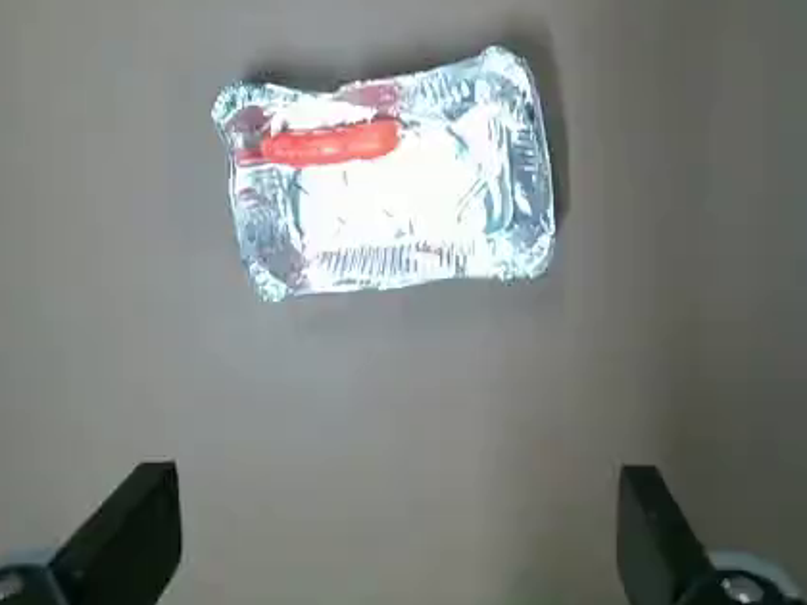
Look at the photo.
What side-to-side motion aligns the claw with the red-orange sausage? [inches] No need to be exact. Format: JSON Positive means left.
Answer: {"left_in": 2}
